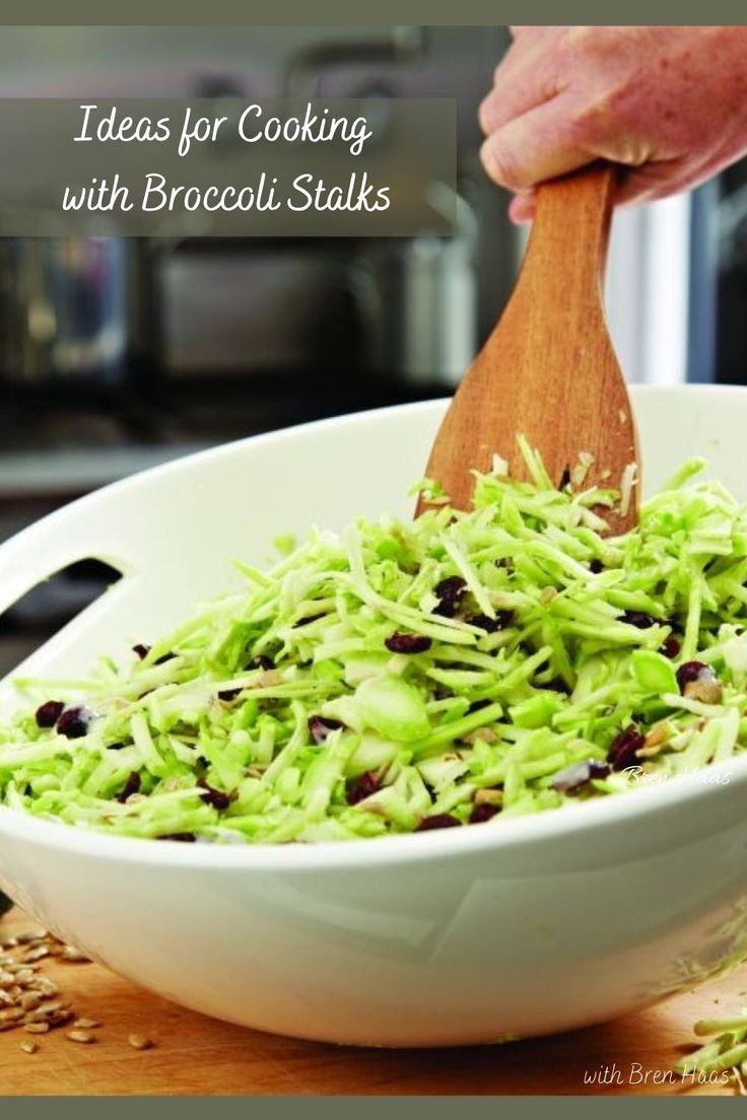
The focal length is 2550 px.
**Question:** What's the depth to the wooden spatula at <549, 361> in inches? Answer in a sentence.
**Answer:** It's 37 in away.

